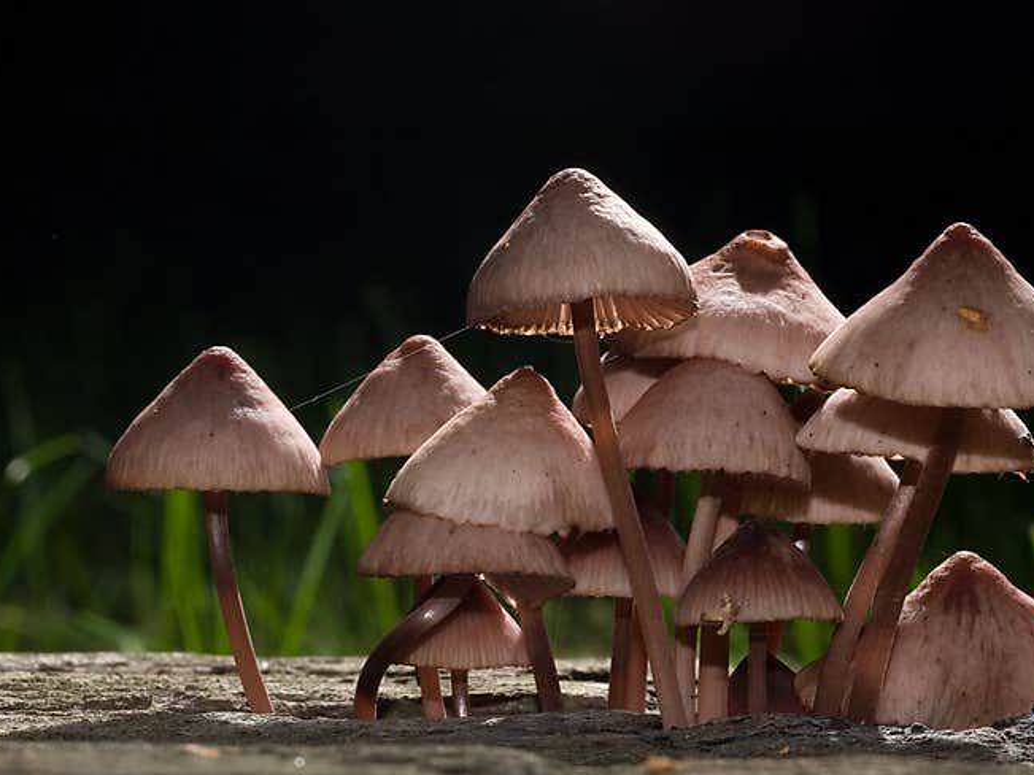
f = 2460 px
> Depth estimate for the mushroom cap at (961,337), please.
320mm
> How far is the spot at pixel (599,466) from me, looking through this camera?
345mm
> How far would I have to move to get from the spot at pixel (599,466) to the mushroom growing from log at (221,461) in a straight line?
54mm
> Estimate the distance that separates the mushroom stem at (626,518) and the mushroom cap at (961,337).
53mm
